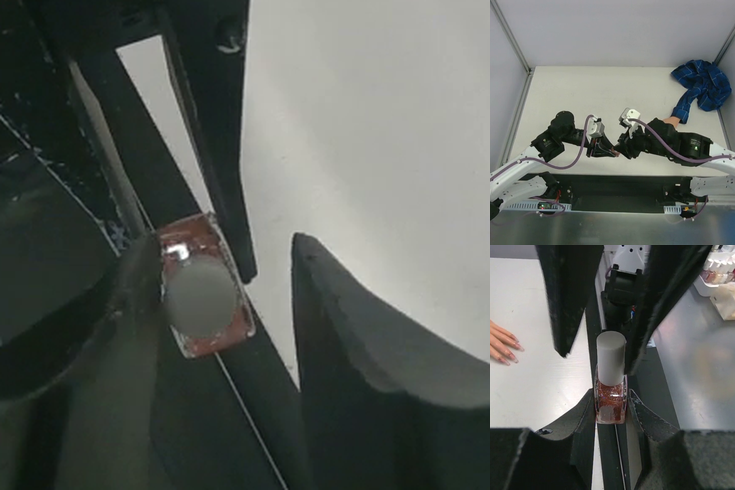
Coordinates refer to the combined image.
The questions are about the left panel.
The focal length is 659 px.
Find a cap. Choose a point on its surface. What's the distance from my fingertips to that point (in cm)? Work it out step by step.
Where the fingertips would meet: pixel (226, 249), depth ≈ 14.9 cm
Cap: pixel (199, 295), depth ≈ 16.4 cm
Ahead = object depth − fingertip depth = 16.4 − 14.9 = 1.5 cm
Right of the fingertips ≈ -0.7 cm
Down from the fingertips ≈ 1.3 cm
Total distance = √(ahead² + right² + down²) = √(1.5² + (-0.7)² + 1.3²) = 2.1 cm
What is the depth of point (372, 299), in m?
0.10
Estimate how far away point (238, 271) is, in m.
0.17
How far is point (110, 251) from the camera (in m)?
0.46
